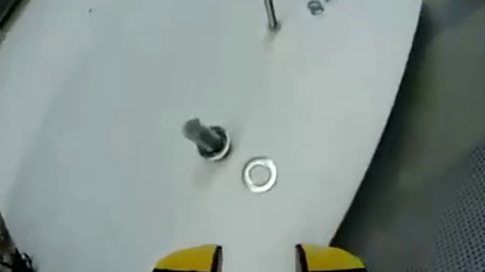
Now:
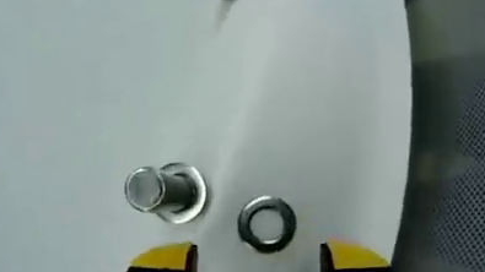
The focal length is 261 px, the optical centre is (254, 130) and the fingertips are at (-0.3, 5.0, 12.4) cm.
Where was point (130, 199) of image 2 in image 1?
[183, 130]
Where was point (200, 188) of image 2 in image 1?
[226, 141]
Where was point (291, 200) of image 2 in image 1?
[279, 164]
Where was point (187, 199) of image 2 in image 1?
[217, 146]
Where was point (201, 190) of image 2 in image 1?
[227, 143]
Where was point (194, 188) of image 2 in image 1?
[223, 140]
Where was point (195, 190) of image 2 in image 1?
[224, 141]
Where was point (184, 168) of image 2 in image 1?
[220, 130]
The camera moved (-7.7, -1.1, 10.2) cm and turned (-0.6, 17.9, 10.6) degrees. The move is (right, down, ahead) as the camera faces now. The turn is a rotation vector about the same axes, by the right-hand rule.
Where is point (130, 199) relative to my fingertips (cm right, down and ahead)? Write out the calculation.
Same point in image 1: (183, 130)
Lens distortion: too large to triangulate
Estimated depth ≈ 9.3 cm
Right of the camera ≈ -4.9 cm
Down from the camera ≈ 2.8 cm
Offset = (right, down, depth) - fingertips = (-4.9, 2.8, 9.3) - (-0.3, 5.0, 12.4) = (-4.6, -2.2, -3.1) cm
Between the fingers? no
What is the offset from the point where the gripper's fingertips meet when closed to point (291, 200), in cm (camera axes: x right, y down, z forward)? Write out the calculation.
Same point in image 1: (279, 164)
Lens distortion: small
Without the rotation = (279, 164) rotated by (0.6, -17.9, -10.6) degrees = (203, 164)
Disparity in x = 203 - 291 = -88 px
Pixels from centre = 203 - 254 = -51 px
Depth = (focal length * move right - pixels from centre * move ahead) / disparity = (261 * (-7.7) - (-51) * 10.2) / (-88) = (-2009.7 - (-520.2)) / (-88) = -1489.5 / (-88) = 16.9 cm
Right of the camera ≈ 2.5 cm
Down from the camera ≈ 4.7 cm
Offset = (right, down, depth) - fingertips = (2.5, 4.7, 16.9) - (-0.3, 5.0, 12.4) = (2.8, -0.3, 4.5) cm
Between the fingers? no
